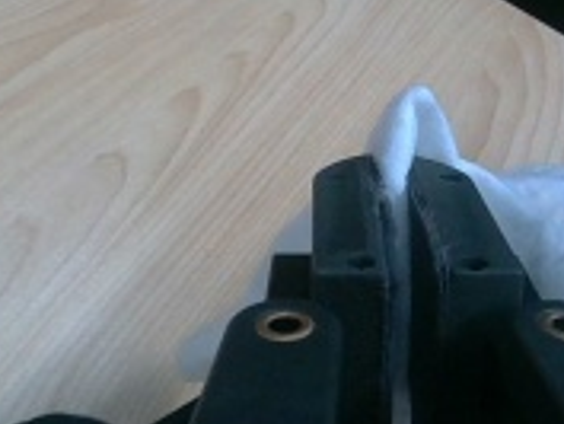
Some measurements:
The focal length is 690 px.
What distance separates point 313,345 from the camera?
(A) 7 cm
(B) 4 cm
(A)
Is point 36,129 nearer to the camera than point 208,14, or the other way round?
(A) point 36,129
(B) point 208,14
(A)
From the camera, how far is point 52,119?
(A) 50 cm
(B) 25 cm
(B)
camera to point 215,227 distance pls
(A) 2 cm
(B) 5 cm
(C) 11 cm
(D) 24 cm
(D)
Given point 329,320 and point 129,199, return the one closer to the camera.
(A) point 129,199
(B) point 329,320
(B)
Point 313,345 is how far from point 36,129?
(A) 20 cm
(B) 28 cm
(A)
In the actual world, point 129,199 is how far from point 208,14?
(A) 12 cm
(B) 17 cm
(A)
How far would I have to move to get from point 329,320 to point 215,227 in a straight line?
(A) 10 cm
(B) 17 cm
(B)
